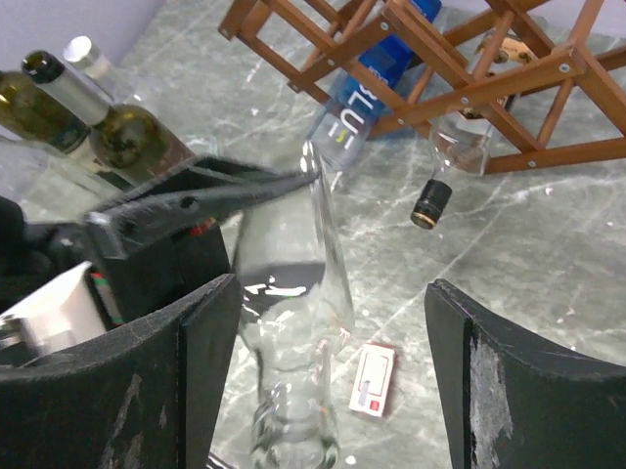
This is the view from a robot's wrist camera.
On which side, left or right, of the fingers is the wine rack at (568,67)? right
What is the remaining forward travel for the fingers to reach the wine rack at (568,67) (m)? 0.215
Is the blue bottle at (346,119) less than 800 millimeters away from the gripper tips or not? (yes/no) yes
